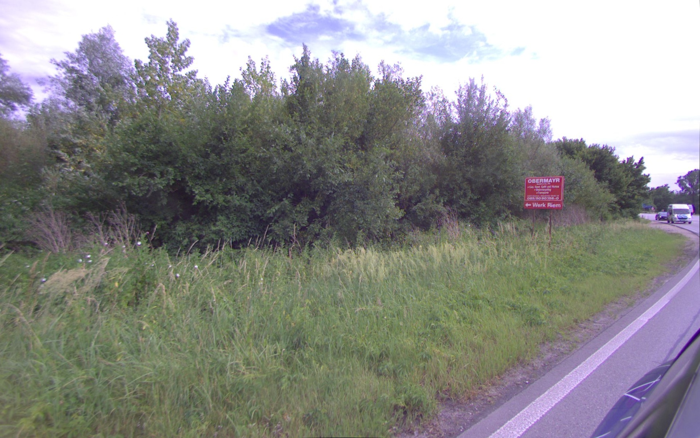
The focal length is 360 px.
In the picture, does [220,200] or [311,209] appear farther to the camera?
[311,209]

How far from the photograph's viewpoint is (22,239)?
31.1ft

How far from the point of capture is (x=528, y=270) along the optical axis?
7588 millimetres

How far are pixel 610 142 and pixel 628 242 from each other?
2931cm

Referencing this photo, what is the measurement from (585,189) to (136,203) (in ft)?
93.5

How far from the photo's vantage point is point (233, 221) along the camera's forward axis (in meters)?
10.3

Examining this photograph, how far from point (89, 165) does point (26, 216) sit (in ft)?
8.47

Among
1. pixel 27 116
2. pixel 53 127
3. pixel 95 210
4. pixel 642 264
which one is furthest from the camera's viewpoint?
pixel 27 116

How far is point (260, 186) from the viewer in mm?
10895

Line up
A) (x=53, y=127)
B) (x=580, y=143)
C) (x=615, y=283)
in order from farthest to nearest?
(x=580, y=143) → (x=53, y=127) → (x=615, y=283)

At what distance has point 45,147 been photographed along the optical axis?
38.5ft

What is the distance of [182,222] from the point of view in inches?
427

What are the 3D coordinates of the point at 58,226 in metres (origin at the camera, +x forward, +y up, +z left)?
(9.70, -0.31, 7.68)

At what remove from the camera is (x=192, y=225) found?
10534 mm

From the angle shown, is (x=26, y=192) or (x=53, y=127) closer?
(x=26, y=192)

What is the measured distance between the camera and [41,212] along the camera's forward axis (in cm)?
1001

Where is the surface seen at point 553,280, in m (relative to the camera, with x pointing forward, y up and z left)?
(7.47, -1.31, -4.30)

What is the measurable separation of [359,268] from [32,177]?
12.0 metres

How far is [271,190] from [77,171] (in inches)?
205

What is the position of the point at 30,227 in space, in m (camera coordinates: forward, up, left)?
(9.63, -0.33, 8.37)

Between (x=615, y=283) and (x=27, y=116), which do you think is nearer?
(x=615, y=283)

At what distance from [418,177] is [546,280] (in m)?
8.83

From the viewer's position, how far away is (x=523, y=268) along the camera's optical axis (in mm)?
7529
